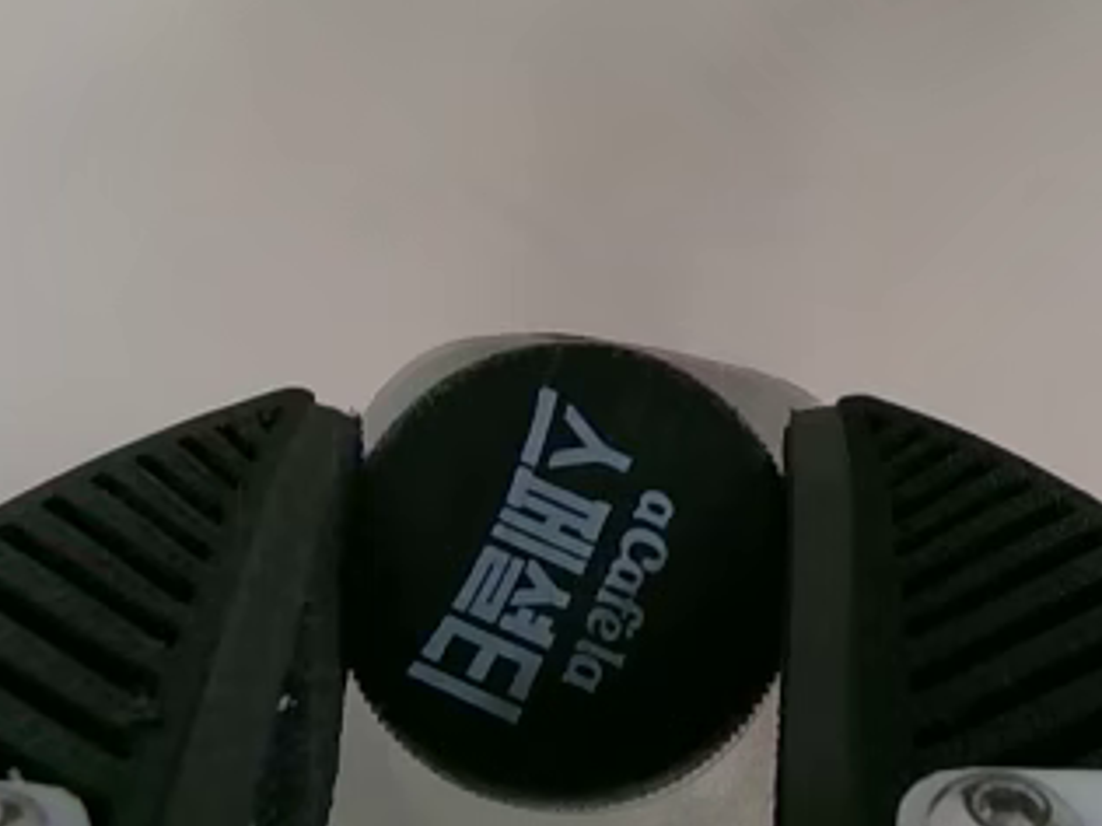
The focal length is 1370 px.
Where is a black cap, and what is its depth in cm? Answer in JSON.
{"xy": [564, 610], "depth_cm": 11.0}
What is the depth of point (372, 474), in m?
0.117
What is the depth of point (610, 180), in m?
0.369
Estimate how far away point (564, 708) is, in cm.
10.8
